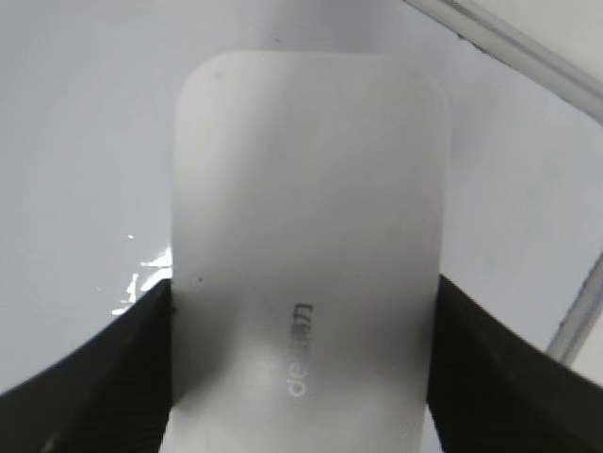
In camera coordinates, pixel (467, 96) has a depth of 26 cm.
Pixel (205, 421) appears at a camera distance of 10 cm.
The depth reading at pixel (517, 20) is 27 cm.
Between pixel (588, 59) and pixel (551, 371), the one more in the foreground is pixel (551, 371).
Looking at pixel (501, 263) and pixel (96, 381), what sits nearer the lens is pixel (96, 381).
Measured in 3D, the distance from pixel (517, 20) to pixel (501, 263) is 14 cm.
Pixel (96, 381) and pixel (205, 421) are 4 cm apart.
